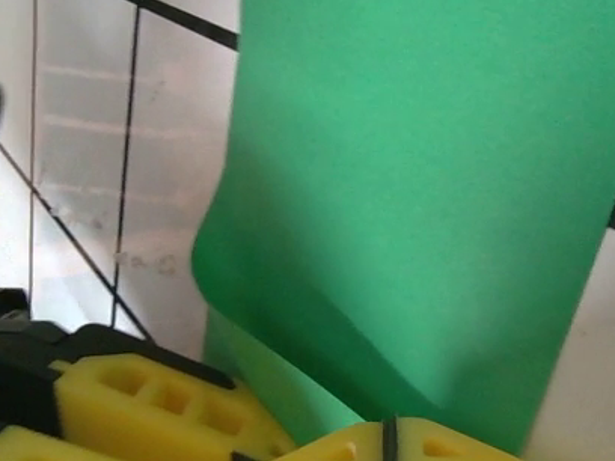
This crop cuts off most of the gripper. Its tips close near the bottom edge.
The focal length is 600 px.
Q: To aim at the layer beneath seen at (471, 94), where should the TCP go, across and up or down, in millimeters? Leave out the unit. Positive means left and down.
A: -12, -51
Q: 10 mm forward along the gripper axis — would that still leave it short of the layer beneath seen at (471, 94)?
A: Yes.
